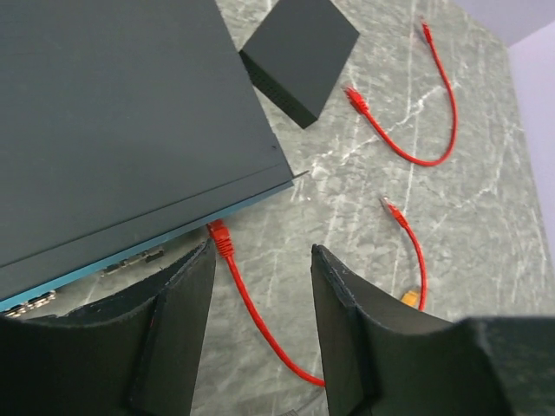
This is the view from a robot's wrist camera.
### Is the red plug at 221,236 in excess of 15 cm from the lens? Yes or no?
yes

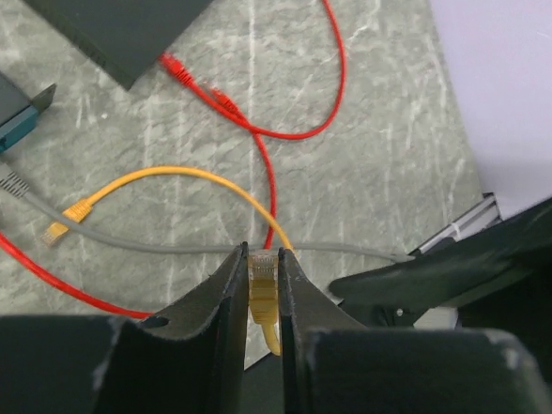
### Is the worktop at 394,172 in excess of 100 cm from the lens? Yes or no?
no

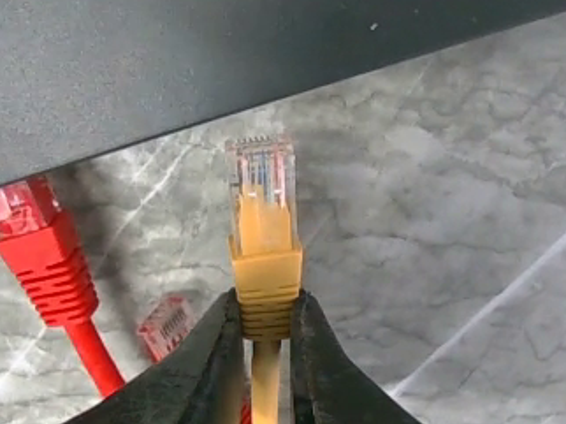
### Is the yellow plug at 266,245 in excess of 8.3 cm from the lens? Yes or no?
yes

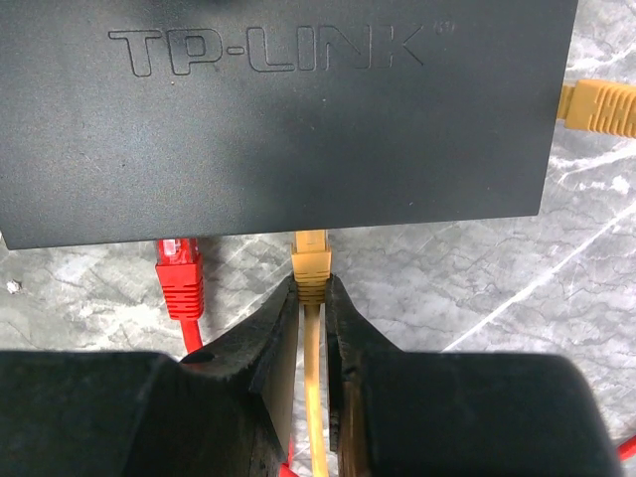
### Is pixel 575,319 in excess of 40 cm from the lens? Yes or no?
no

